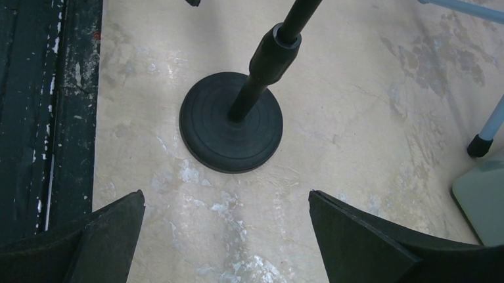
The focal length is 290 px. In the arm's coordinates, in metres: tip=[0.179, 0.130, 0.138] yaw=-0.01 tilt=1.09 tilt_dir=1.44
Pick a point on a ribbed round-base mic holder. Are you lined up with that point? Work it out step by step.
Ribbed round-base mic holder: at (230, 115)
Where the gripper would land if lowered straight down: (196, 213)
Gap right in the image ≈ 0.028 m
Gap up in the image ≈ 0.092 m
Image right, in the arm's axes = (cos(yaw), sin(yaw)) = (cos(-0.01), sin(-0.01)) = (1.000, -0.010)
Image up, in the arm's axes = (-sin(yaw), cos(yaw)) = (0.010, 1.000)
Move = gap right × image right + gap up × image up = 0.028 × (1.000, -0.010) + 0.092 × (0.010, 1.000) = (0.029, 0.092) m
Goal = tip + move = (0.179, 0.130) + (0.029, 0.092) = (0.208, 0.222) m
Length of the move = √(0.029² + 0.092²) = 0.096 m
Lined up (within 0.02 m)? 0.096 ≥ 0.02, so no
